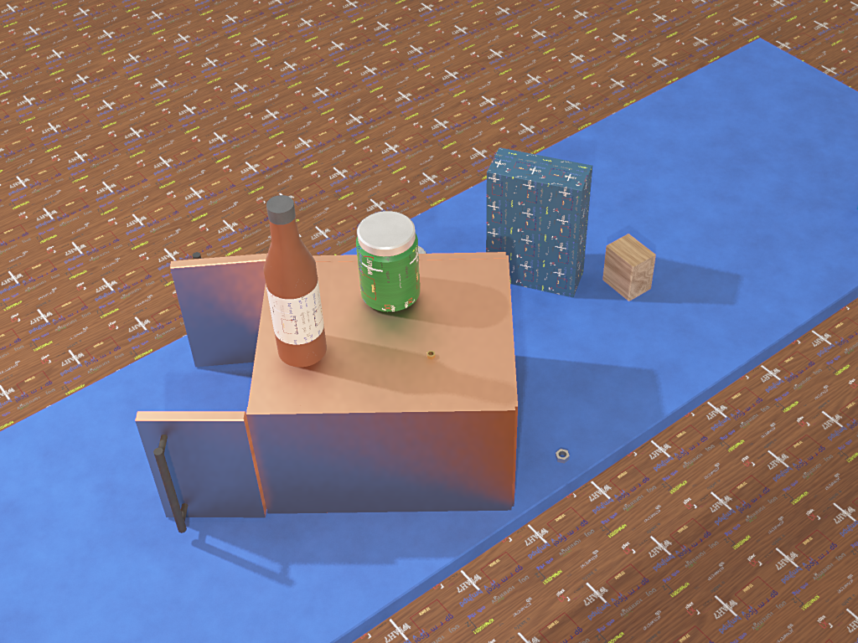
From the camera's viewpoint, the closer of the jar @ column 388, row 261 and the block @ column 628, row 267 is the jar.
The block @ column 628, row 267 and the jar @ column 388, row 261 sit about 0.5 m from each other.
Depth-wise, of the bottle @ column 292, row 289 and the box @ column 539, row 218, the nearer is the bottle.
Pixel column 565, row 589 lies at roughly 2.3 m from the camera.
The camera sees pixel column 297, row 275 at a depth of 1.3 m.
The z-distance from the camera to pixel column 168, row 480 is 1.4 m.
